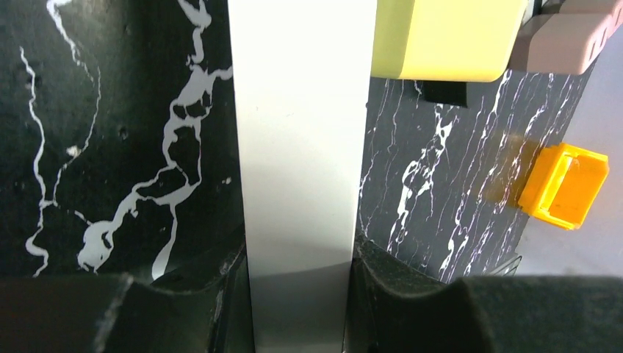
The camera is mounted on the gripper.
Query: Is the distance from the camera to the spot at (x=29, y=284) greater than the distance to the spot at (x=54, y=209)? (Y/N)
Result: N
Query: Distance of the spot at (x=577, y=271) from the lens?
Result: 63cm
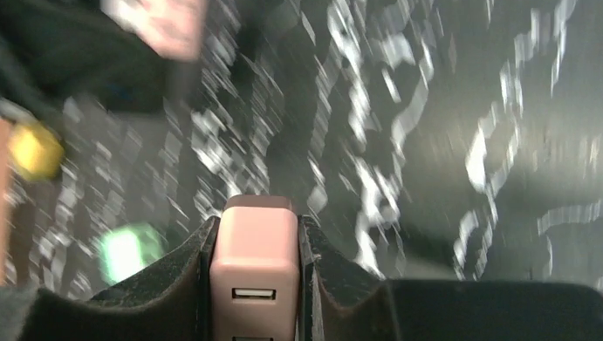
Query: Distance of the spot at (x=397, y=58) from the lens?
Result: 22cm
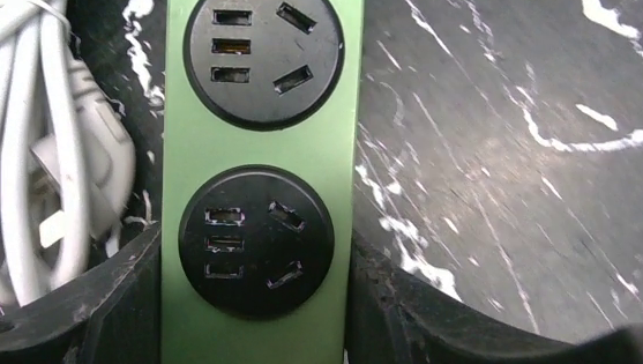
Query: Distance of the spot at (x=42, y=171) from the lens?
Result: 14cm
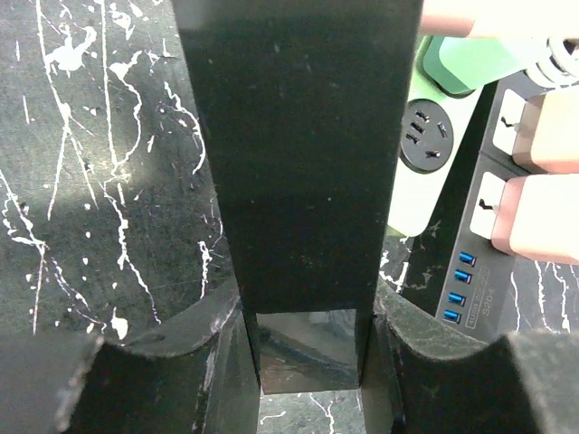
Query: Distance of the spot at (x=428, y=199) from the lens?
Result: 19cm
